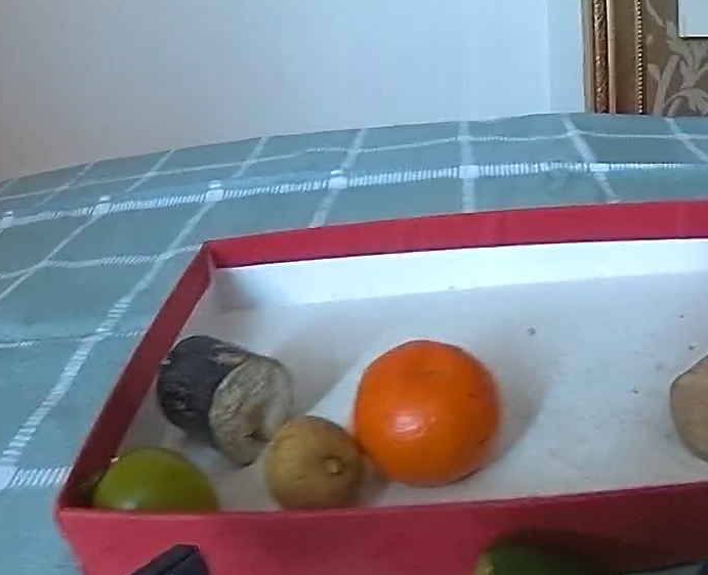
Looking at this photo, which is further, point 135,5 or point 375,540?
point 135,5

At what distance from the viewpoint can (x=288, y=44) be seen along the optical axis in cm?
84.6

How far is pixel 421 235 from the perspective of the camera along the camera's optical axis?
334 millimetres

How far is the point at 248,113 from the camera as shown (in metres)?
0.87

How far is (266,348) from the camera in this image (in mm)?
307

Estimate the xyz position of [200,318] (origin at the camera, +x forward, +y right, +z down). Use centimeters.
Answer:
(31.4, -6.4, 1.2)

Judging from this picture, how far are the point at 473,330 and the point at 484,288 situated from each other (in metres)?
0.04

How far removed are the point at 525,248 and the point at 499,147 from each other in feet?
0.84

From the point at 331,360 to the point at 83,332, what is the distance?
0.454 feet

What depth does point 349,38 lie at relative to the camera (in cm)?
85.4

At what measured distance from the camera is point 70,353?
13.18 inches

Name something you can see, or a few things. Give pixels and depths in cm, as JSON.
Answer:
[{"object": "red box", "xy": [581, 519], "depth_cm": 16.2}]

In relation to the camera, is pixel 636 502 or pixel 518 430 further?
pixel 518 430

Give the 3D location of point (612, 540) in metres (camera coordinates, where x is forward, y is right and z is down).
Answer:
(0.165, 0.060, 0.059)

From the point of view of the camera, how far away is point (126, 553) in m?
0.18

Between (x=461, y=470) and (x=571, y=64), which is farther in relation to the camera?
(x=571, y=64)

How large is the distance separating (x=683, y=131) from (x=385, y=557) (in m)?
0.52

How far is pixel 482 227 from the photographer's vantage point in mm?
331
